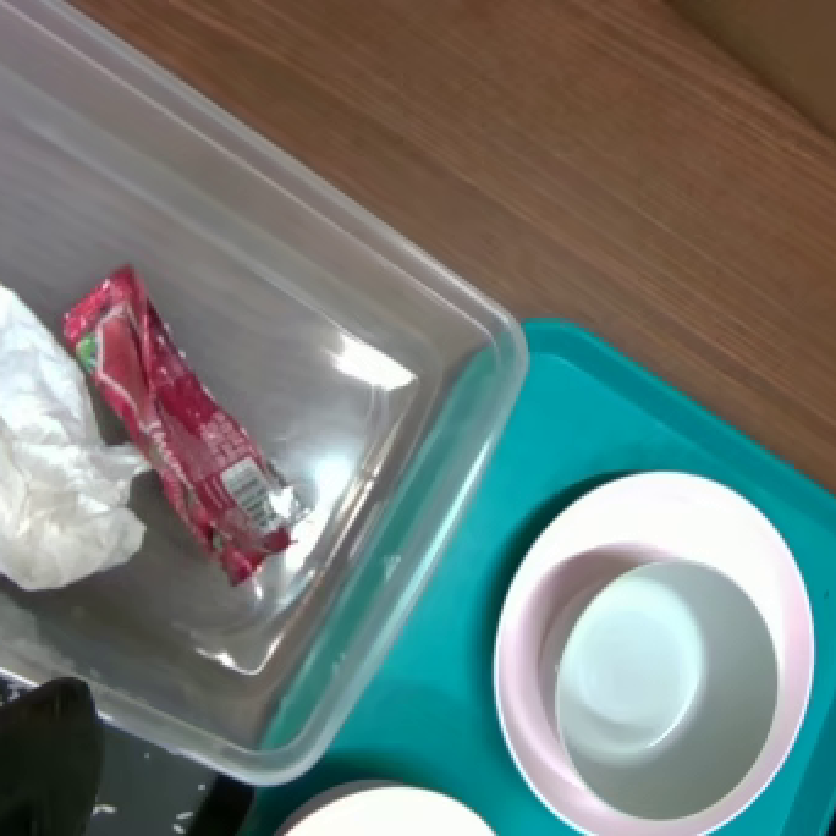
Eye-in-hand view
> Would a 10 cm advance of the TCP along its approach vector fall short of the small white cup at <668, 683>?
yes
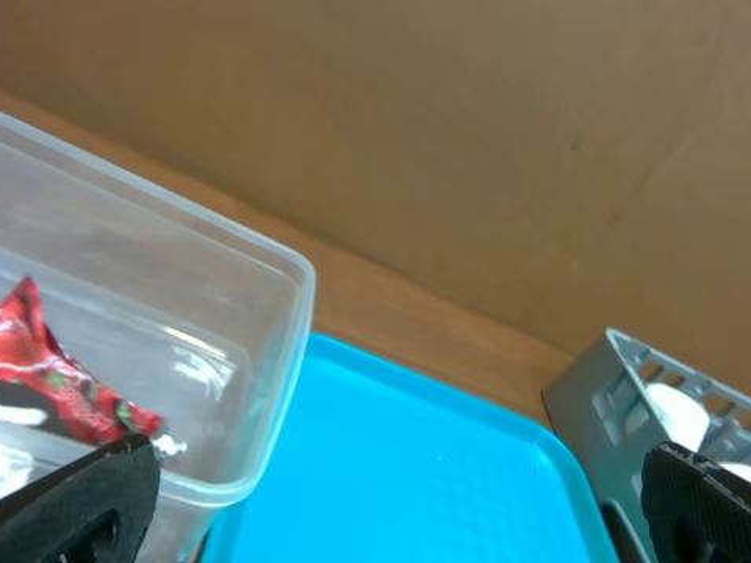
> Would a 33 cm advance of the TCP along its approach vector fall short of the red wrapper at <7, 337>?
no
